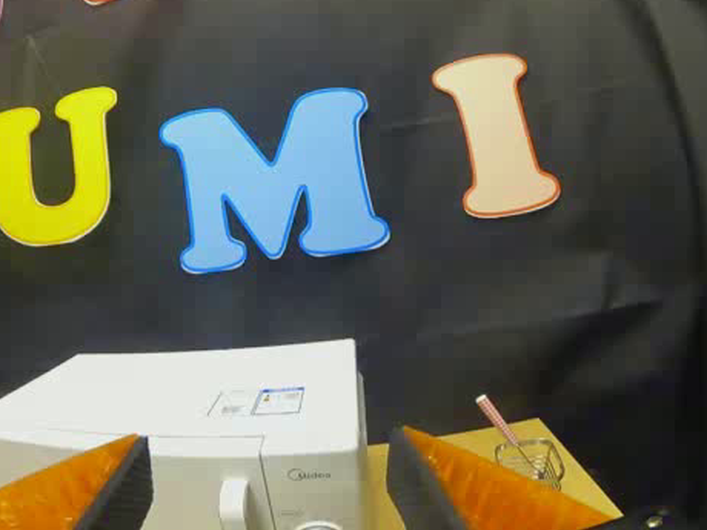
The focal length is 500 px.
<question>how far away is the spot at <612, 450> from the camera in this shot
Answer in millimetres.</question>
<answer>722 millimetres</answer>
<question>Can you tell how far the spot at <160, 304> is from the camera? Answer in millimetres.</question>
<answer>817 millimetres</answer>
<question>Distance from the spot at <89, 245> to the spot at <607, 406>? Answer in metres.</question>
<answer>0.941 metres</answer>
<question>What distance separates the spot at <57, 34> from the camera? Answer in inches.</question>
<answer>30.3 inches</answer>
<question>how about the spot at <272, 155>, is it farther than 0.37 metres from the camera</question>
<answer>Yes</answer>
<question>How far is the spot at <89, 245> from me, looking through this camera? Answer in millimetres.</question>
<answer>805 millimetres</answer>
